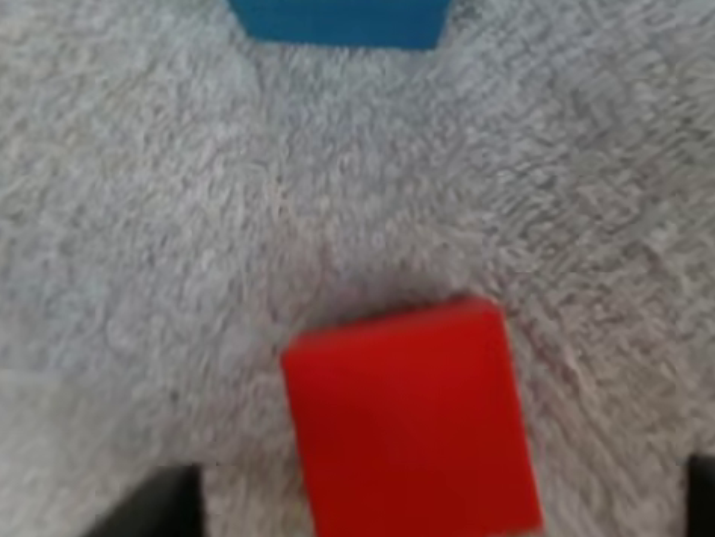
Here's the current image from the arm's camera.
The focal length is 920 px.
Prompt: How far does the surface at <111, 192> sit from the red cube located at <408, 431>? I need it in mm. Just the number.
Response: 86

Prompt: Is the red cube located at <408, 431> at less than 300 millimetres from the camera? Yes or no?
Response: yes

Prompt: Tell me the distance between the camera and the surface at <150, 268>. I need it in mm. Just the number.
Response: 200

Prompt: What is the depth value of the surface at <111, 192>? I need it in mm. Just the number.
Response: 199

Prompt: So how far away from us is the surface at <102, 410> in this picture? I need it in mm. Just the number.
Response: 201

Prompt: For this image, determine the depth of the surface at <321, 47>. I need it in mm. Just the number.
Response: 198

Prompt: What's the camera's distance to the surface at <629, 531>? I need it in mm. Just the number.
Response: 201

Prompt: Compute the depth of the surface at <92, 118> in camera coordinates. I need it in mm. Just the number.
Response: 199

